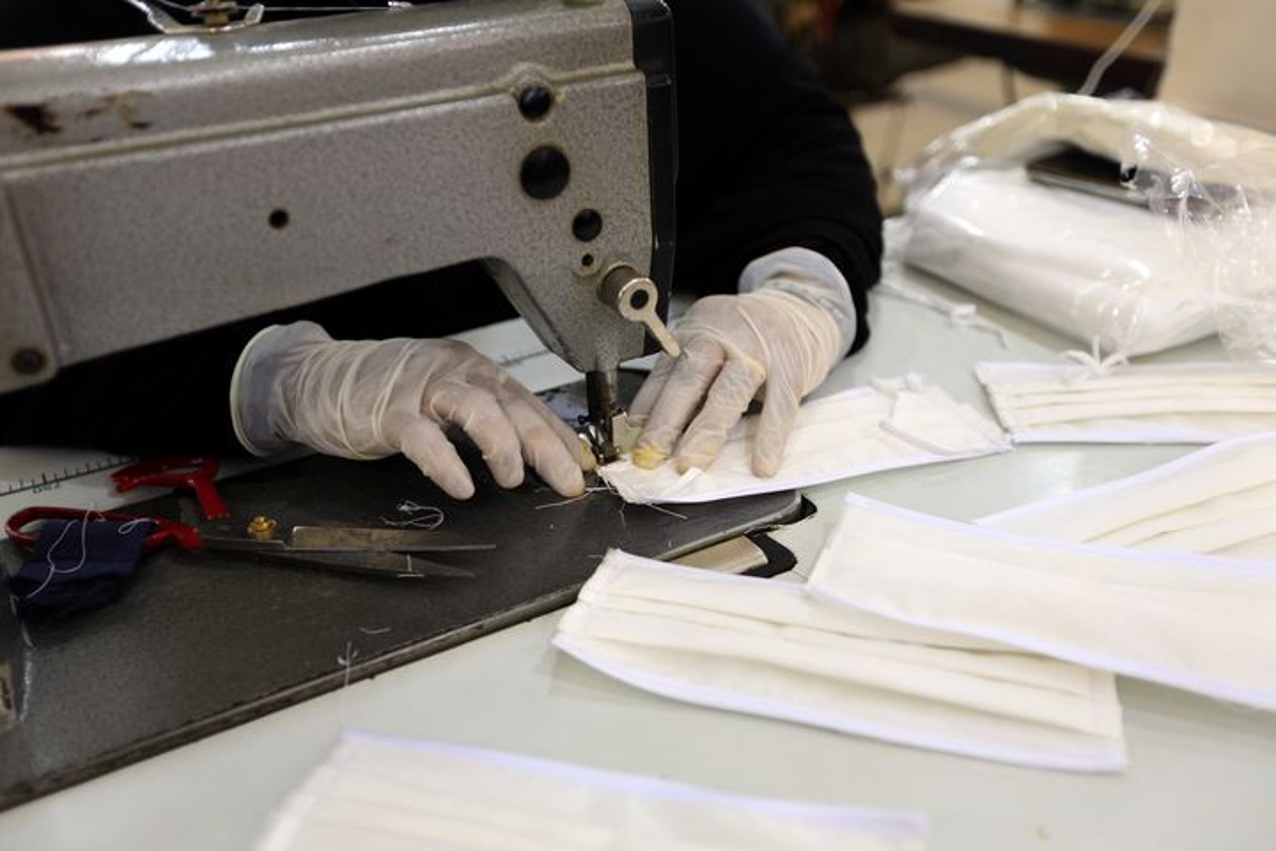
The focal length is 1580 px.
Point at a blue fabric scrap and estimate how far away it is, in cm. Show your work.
Pixel: (77, 566)
Edges: (15, 603), (151, 523)
Size in pixels = √((151 - 15)² + (603 - 523)²) = 158 px
True size ≈ 5.7 cm
Depth = focal length · true size / size in pixels = 1580 · 5.7 / 158 = 57.0 cm
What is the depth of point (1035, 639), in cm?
52.6
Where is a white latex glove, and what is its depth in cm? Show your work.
Pixel: (397, 408)
Edges: (238, 373), (592, 458)
Size in pixels = √((592 - 238)² + (458 - 373)²) = 364 px
True size ≈ 14.8 cm
Depth = focal length · true size / size in pixels = 1580 · 14.8 / 364 = 64.2 cm
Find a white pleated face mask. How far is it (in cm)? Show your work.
Pixel: (837, 669)
Edges: (571, 610), (1119, 733)
Size in pixels = √((1119 - 571)² + (733 - 610)²) = 562 px
True size ≈ 18.8 cm
Depth = focal length · true size / size in pixels = 1580 · 18.8 / 562 = 52.9 cm
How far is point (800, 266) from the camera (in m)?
0.750
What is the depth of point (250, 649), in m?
0.551
